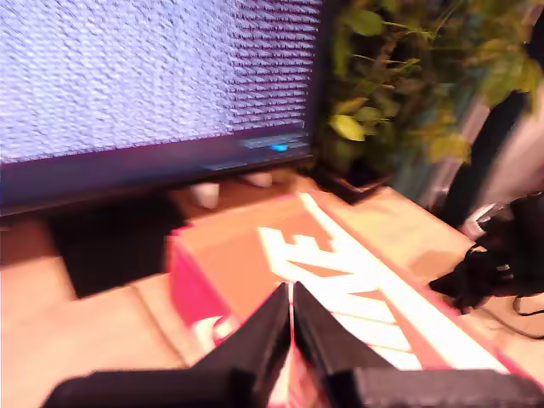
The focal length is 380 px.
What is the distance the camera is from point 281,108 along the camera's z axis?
53.2 centimetres

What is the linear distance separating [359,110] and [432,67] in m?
0.191

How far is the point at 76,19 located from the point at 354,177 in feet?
1.912

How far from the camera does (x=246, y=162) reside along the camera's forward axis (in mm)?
549

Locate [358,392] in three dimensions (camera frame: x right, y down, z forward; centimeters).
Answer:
(1.1, 2.5, 5.4)

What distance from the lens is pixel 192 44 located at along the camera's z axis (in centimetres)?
40.6

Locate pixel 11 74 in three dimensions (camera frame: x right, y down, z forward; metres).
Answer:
(-0.229, -0.117, 0.325)

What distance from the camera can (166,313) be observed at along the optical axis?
468 millimetres

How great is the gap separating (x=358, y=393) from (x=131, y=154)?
428 mm

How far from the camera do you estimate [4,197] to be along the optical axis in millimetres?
370

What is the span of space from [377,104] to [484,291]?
34.0cm

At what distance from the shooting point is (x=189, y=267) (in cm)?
41.0

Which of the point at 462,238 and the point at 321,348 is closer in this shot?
the point at 321,348

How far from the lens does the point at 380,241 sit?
2.227 ft

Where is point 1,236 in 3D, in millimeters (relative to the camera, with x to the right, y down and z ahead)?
(-364, 32, 501)

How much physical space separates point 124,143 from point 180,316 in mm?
213

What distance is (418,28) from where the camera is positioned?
0.670m

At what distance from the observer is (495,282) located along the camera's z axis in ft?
1.615

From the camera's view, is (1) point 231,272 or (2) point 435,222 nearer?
(1) point 231,272

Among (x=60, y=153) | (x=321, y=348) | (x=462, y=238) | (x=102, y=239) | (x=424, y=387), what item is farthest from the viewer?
(x=462, y=238)

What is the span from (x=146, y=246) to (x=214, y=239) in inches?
6.16

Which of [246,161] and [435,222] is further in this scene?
[435,222]

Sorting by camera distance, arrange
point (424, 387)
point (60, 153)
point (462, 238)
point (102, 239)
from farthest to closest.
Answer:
point (462, 238) > point (102, 239) > point (60, 153) > point (424, 387)
